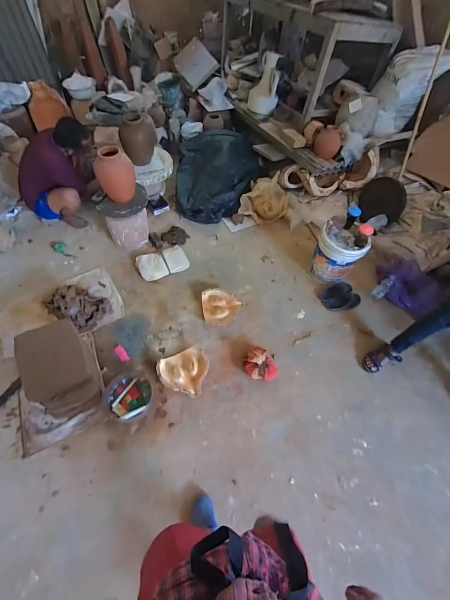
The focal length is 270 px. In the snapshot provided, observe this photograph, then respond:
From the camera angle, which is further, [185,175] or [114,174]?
[185,175]

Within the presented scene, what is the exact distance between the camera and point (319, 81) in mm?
1932

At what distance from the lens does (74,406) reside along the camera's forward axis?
1.331 m

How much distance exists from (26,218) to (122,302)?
103.0 centimetres

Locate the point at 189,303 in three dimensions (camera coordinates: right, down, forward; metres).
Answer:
(-0.227, 0.021, 1.750)

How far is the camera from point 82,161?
6.089 ft

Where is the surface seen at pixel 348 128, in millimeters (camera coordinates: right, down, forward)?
(884, -1228, 1953)

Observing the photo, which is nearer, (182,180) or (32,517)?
(32,517)

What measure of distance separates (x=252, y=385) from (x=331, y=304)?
0.774m

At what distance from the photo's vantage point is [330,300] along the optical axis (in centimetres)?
181.7

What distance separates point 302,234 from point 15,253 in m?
2.004

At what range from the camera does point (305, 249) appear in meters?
2.105

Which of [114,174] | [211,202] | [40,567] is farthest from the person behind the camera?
[211,202]

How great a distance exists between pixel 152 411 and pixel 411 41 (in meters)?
2.967

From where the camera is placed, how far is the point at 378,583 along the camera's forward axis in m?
1.103

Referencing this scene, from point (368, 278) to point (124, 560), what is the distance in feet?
6.864

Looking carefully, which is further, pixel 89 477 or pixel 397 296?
pixel 397 296

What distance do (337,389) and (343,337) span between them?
335 mm

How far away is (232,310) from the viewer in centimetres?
172.3

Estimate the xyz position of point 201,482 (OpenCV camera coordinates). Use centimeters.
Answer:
(-11.0, 84.7, 126.1)

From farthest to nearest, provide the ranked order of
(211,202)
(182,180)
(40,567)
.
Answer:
(182,180), (211,202), (40,567)

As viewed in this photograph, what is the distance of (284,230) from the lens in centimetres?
216.0

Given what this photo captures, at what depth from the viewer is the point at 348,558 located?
3.732ft
